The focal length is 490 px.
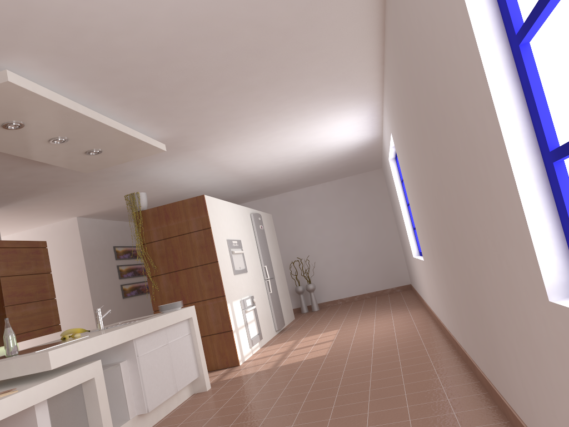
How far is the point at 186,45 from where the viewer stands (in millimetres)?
3203

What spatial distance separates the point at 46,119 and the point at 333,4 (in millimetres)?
2154

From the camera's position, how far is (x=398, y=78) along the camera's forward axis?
11.7ft

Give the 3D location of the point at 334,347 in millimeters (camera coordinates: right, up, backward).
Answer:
(549, -1459, -5381)

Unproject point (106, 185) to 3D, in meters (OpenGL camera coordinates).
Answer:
(-2.30, 0.36, -6.36)

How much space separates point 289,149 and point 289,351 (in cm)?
263

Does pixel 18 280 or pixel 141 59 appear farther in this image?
pixel 18 280

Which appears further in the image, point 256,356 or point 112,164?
point 256,356

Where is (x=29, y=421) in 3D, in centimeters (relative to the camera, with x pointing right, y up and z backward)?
(-139, -113, -268)

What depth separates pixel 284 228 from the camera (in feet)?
34.0

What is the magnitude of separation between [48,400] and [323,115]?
152 inches

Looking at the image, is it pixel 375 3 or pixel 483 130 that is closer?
pixel 483 130

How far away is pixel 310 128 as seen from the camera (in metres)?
5.84

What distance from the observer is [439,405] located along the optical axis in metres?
2.83

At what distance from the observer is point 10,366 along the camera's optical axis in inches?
107

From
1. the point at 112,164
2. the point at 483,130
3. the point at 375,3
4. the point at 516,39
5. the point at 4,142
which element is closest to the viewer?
the point at 516,39

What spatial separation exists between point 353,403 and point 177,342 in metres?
1.79

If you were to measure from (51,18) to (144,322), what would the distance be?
2.21 meters

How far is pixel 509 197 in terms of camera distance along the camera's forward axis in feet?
4.89

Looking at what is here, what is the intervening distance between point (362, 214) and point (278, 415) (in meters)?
7.07

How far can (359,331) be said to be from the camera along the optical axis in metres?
6.08

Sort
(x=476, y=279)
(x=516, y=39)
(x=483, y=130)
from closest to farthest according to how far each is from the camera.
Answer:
(x=516, y=39) < (x=483, y=130) < (x=476, y=279)

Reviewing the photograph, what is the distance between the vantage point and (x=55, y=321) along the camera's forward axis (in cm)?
633
